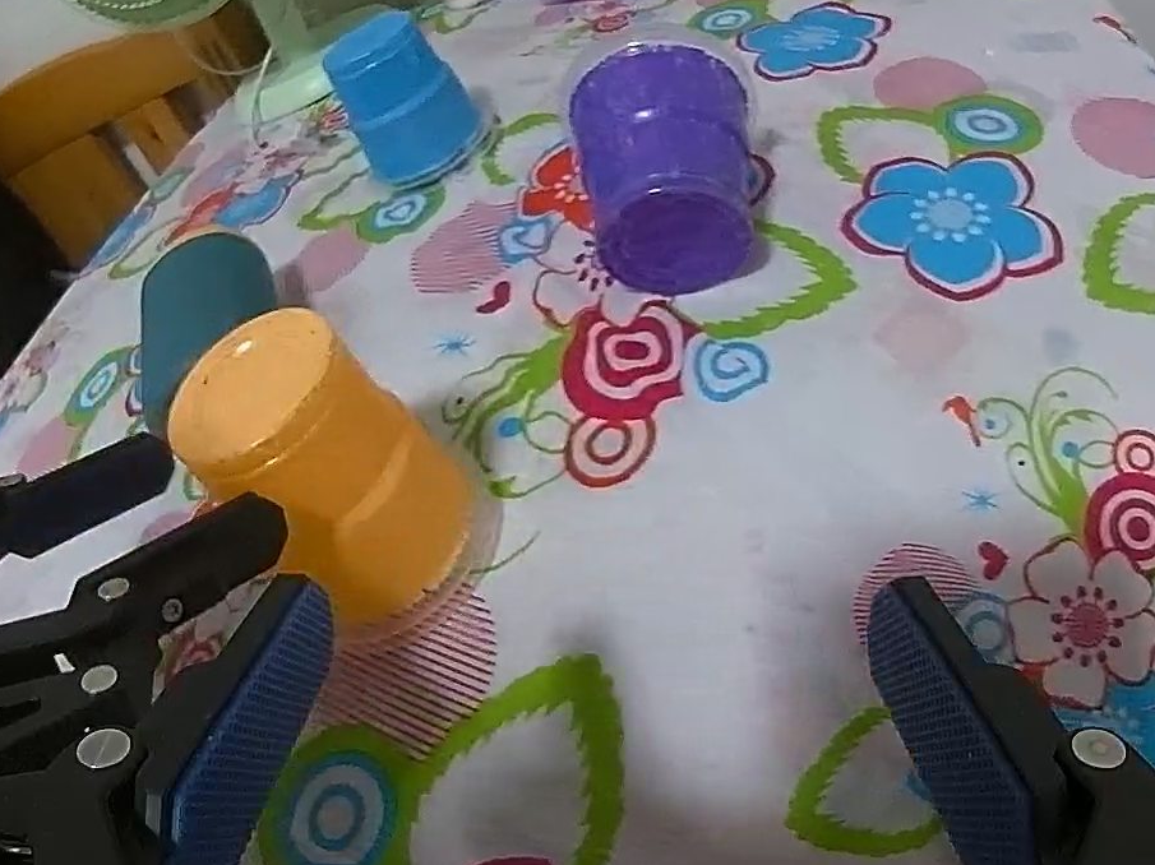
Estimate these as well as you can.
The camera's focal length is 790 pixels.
Prompt: Tell me if the purple cup at (657, 121) would slide into a 1 inch opening without touching the sides. True or false?
Response: false

Prompt: What is the direct line distance between the purple cup at (657, 121) and the blue cup at (410, 110), in inches? Use a full sentence.
Response: The purple cup at (657, 121) and the blue cup at (410, 110) sit about 6.5 inches from each other.

